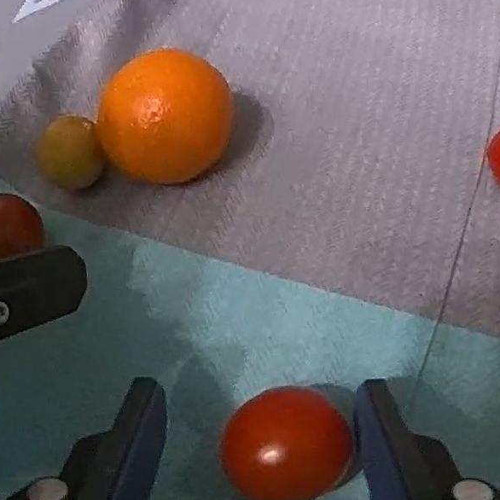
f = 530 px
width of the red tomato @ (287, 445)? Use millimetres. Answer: Close to 29 mm.
